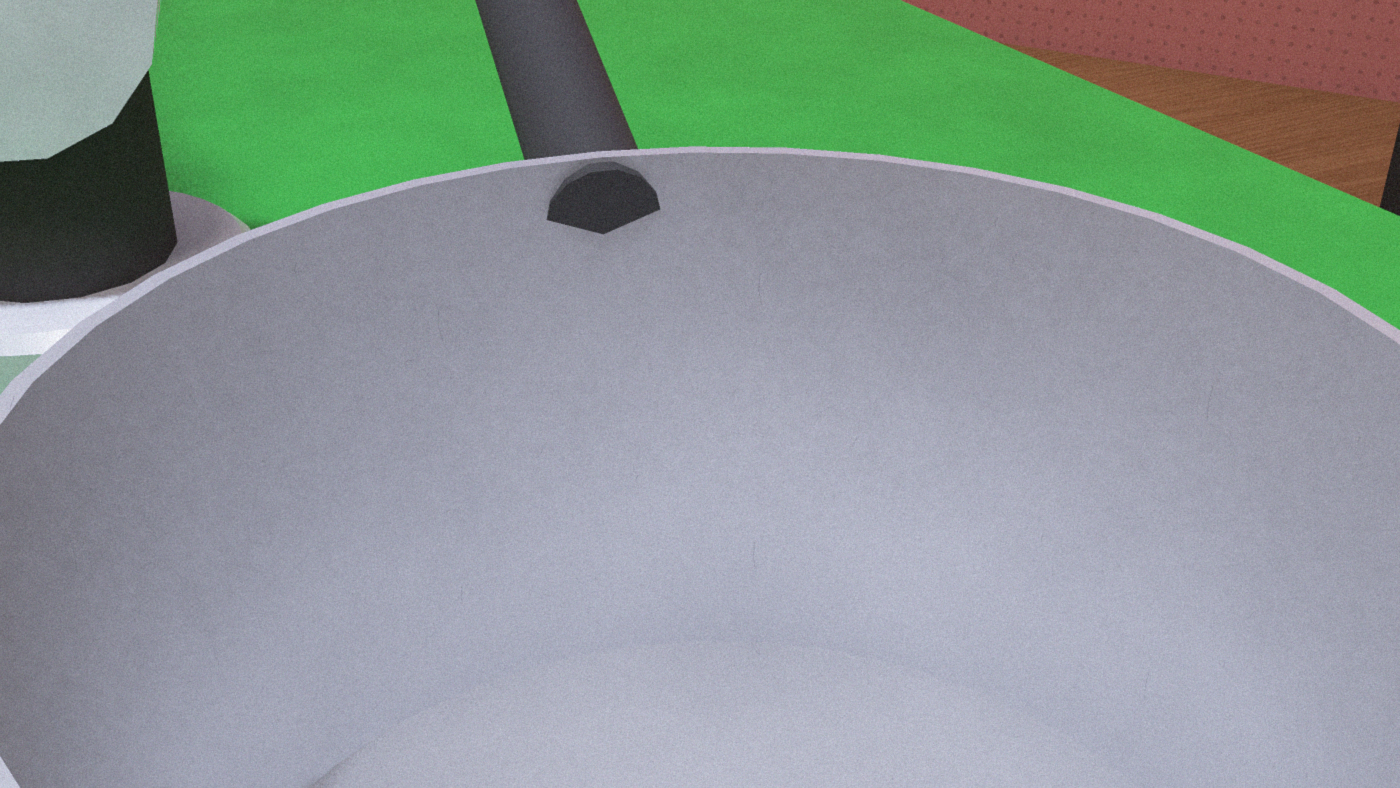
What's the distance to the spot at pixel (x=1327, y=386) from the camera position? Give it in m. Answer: 0.243
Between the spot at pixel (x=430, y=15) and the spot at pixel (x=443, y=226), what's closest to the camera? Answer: spot at pixel (x=443, y=226)
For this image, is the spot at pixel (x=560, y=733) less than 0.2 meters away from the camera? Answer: No.
